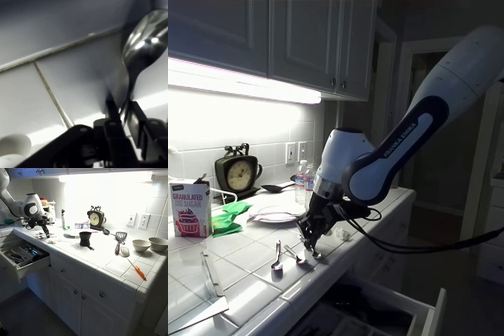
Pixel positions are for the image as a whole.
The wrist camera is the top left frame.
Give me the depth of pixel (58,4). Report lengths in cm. 12.3 centimeters.
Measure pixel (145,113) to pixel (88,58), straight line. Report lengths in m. 0.079 meters.
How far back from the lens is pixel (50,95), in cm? 16.0 centimeters.
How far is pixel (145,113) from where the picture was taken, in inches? 7.2 inches.
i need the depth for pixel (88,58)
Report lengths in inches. 5.7 inches.
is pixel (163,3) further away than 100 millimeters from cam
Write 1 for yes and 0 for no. 1
